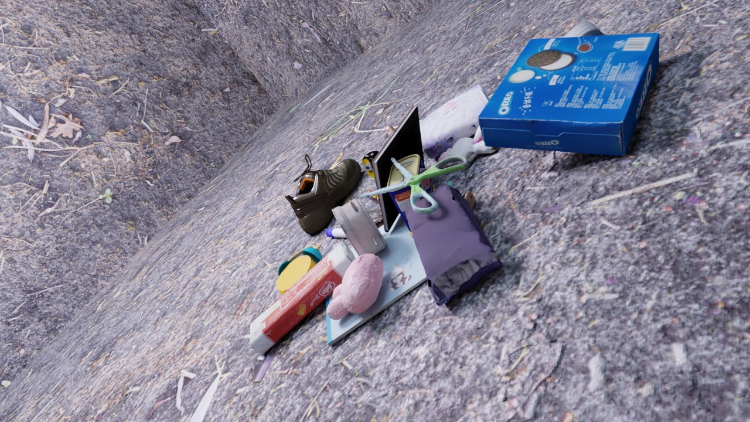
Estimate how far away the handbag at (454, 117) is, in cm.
108.6
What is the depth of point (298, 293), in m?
0.889
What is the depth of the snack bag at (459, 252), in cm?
73.3
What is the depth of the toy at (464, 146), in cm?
97.7
